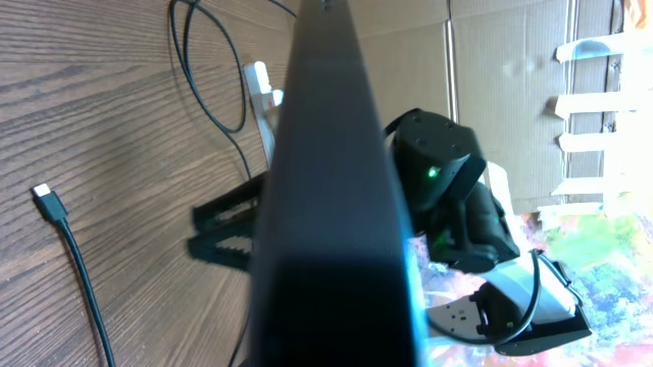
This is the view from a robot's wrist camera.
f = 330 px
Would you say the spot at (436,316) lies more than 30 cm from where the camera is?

yes

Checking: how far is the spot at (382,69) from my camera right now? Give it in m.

It's roughly 0.961 m from the lens.

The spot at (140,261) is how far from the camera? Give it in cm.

I'd say 31.6 cm.

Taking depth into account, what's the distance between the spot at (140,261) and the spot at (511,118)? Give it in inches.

It's about 39.0 in.

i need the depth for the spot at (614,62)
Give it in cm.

It's 86.5 cm away.

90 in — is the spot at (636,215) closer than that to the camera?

yes

